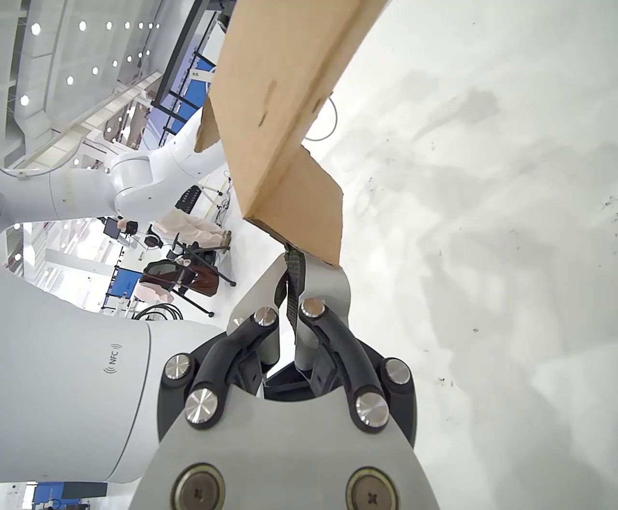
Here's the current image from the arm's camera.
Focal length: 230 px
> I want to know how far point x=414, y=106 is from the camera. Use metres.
0.334
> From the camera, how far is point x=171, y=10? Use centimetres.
376.5
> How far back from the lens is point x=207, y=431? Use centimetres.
5.8
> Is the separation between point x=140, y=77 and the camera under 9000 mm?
Yes.
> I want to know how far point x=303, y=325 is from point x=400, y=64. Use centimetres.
50.0
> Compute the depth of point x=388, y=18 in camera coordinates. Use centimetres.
45.2
